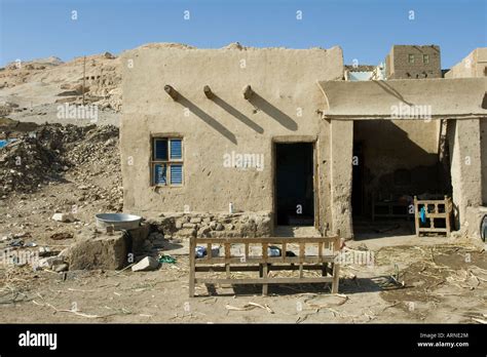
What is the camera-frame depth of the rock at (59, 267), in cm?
799.2
